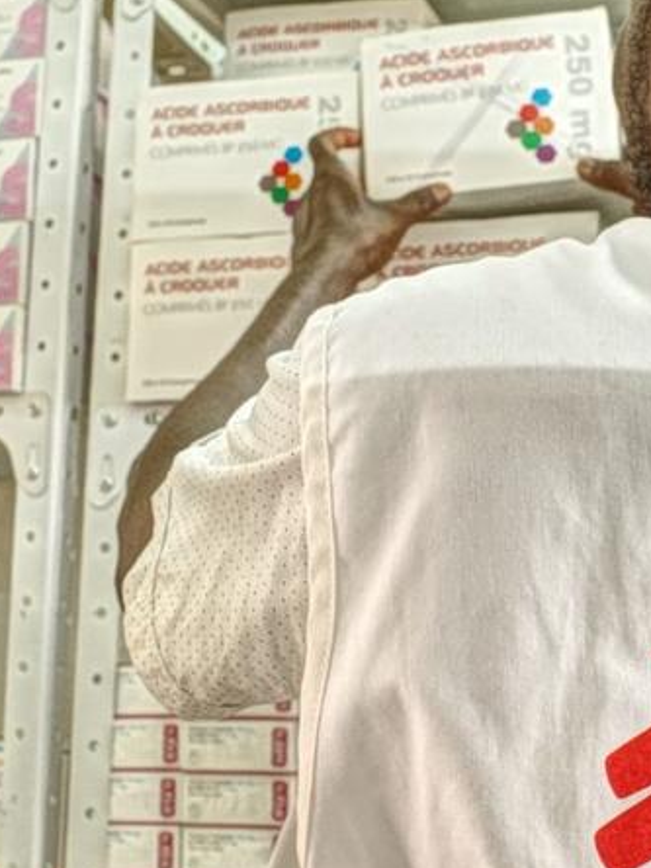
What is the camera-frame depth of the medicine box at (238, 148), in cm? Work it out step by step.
Edges: (136, 120), (358, 120)
True size across the line of sight ≈ 23.5 cm
Size in pixels = 358 - 136 = 222 px
Focal length ≈ 1570 px
Depth = focal length · true size / size in pixels = 1570 · 23.5 / 222 = 166.2 cm
